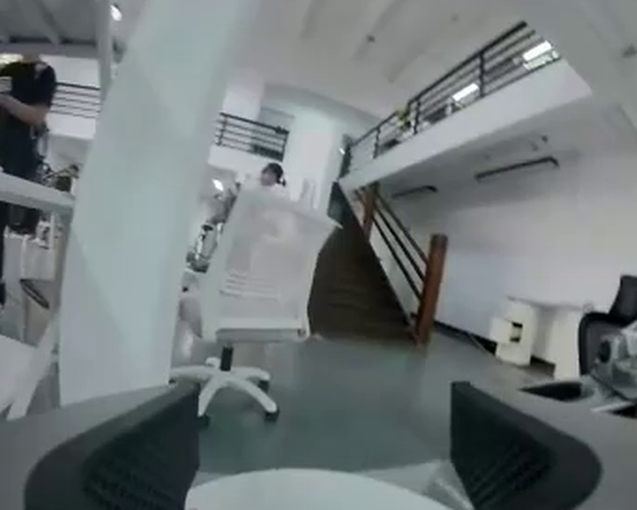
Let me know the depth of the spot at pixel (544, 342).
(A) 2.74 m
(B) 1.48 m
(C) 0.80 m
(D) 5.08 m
(A) 2.74 m
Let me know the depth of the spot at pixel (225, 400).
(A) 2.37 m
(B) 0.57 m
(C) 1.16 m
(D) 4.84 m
(C) 1.16 m
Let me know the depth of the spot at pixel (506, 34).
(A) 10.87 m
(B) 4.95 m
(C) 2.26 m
(C) 2.26 m
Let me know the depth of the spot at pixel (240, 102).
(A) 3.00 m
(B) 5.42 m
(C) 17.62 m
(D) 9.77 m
(B) 5.42 m
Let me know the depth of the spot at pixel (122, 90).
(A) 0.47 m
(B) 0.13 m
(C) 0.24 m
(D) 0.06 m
(A) 0.47 m
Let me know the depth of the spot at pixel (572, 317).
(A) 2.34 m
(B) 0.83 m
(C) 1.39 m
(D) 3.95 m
(A) 2.34 m
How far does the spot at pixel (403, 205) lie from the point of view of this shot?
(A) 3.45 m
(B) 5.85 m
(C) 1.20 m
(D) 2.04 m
(B) 5.85 m
